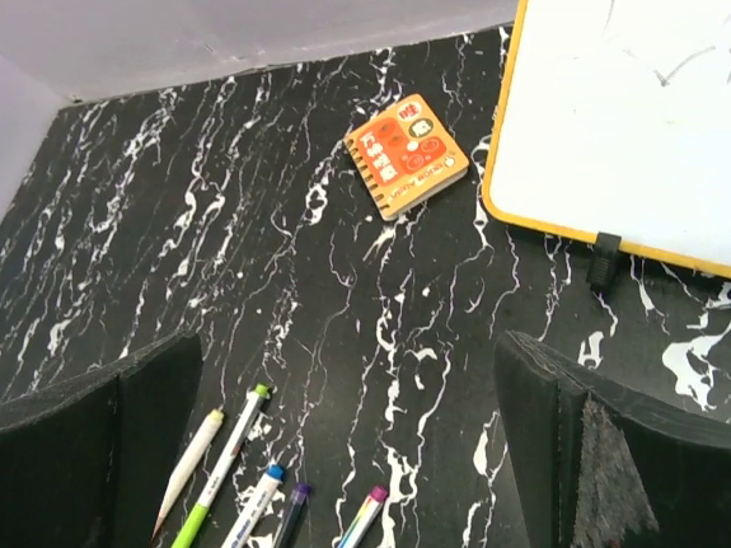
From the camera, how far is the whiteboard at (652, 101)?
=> 0.272 meters
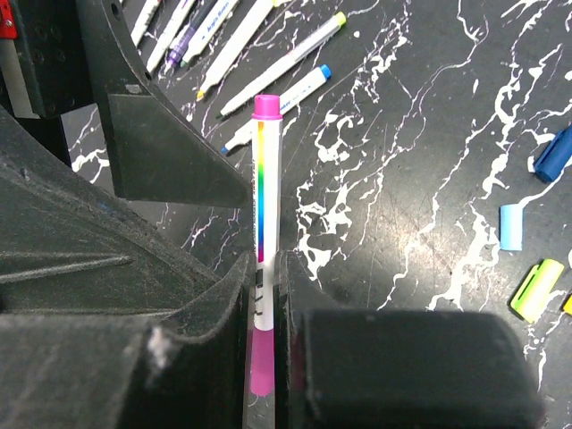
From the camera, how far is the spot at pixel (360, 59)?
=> 0.283 meters
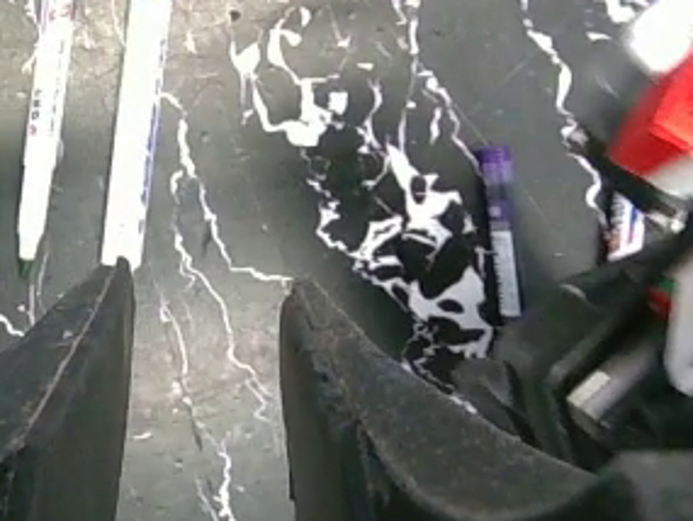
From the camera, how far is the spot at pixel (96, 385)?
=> 0.103 meters
